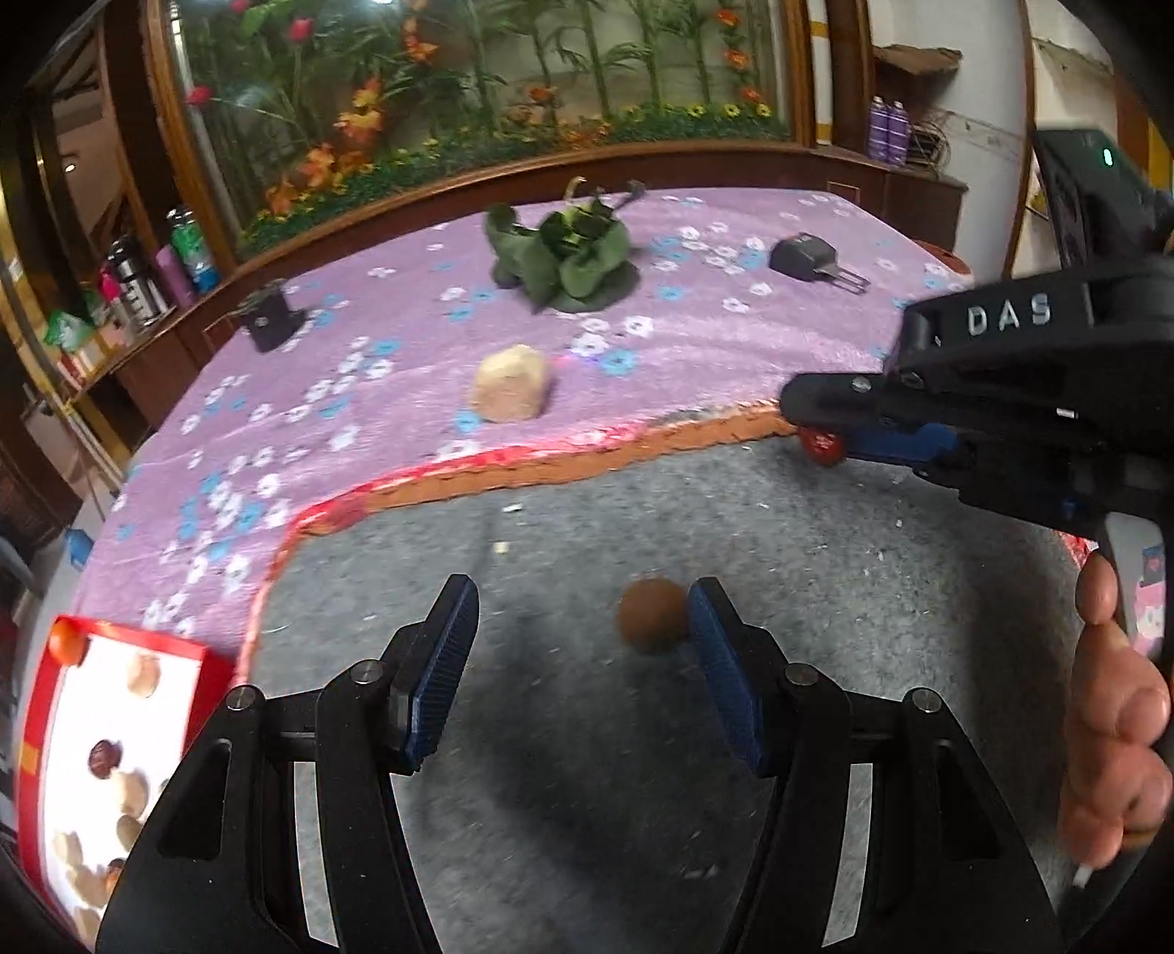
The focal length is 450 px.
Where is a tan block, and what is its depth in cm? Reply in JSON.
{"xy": [511, 386], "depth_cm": 22.2}
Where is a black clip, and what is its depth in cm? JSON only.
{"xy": [808, 259], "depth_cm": 29.9}
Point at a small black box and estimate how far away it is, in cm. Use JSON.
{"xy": [270, 316], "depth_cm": 37.1}
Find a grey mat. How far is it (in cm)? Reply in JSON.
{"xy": [808, 588], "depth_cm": 14.9}
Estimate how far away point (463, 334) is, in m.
0.316
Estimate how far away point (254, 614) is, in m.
0.165
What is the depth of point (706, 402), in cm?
21.6
